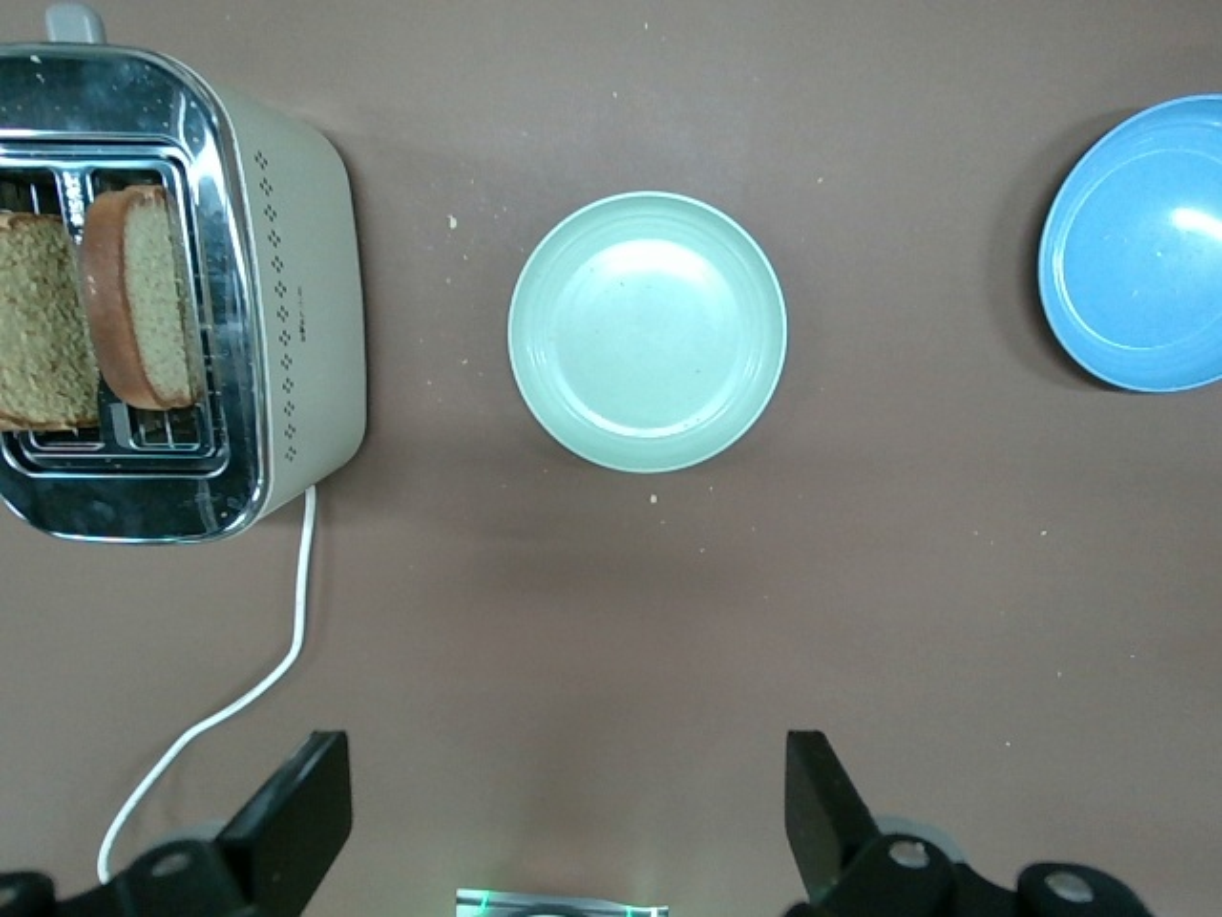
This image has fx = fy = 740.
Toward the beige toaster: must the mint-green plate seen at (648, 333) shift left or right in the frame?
left

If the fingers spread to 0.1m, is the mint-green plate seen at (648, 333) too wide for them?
yes

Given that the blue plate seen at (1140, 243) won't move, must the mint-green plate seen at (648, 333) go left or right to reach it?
right

